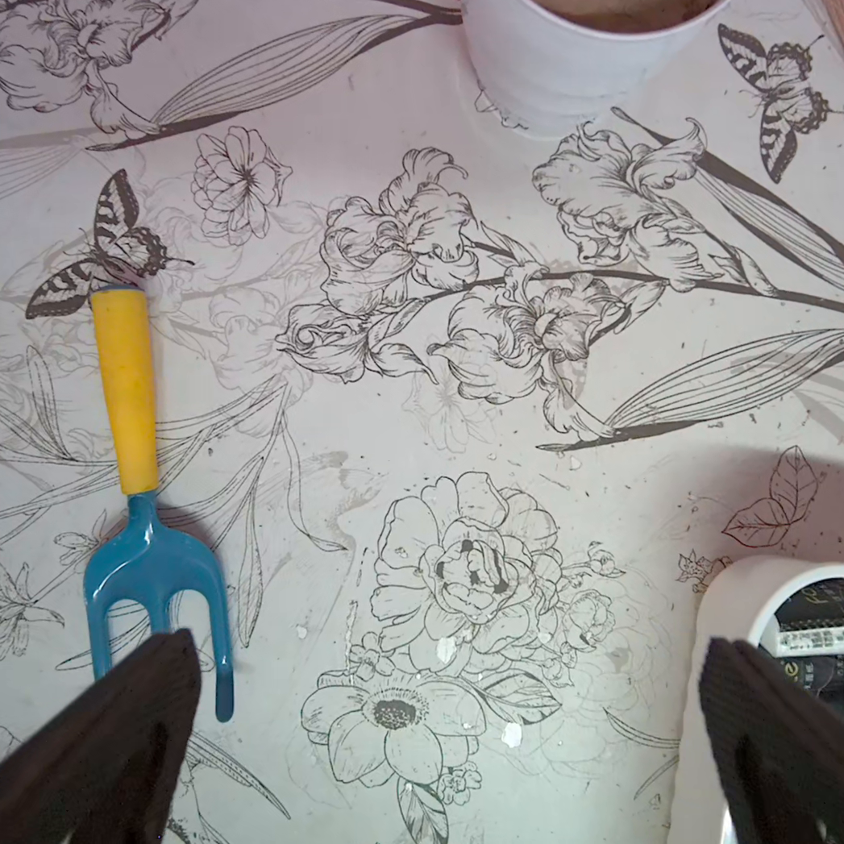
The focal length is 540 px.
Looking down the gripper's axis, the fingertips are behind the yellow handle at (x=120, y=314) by 0.202 m.
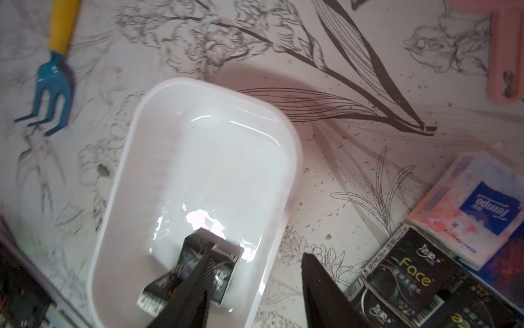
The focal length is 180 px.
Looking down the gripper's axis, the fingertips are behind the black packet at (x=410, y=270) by 0.044 m.
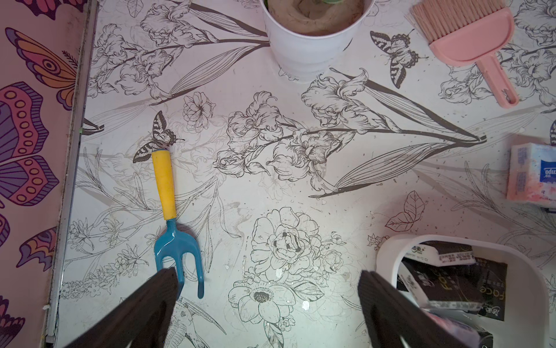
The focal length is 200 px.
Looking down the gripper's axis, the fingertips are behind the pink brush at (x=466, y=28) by 0.296 m.
